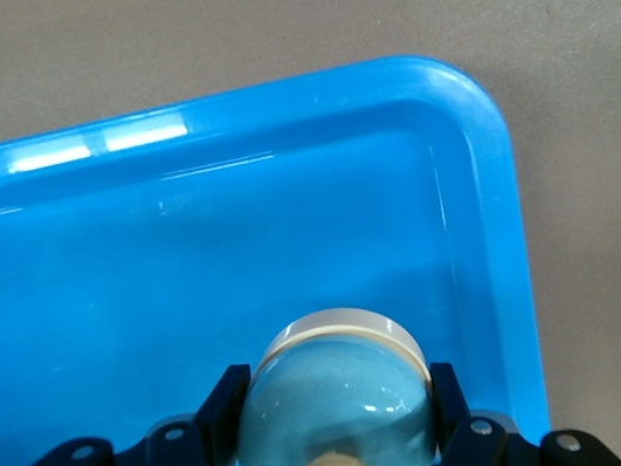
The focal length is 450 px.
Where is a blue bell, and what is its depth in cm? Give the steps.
Location: (338, 399)
Edge pixels: (245, 402), (433, 402)
Size in the image = 433 − 245 = 188 px
Actual size ≈ 5.3 cm
Depth = focal length × actual size / size in the image = 450 × 5.3 / 188 = 12.7 cm
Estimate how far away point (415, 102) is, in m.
0.150
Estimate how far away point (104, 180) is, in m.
0.178
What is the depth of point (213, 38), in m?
0.177
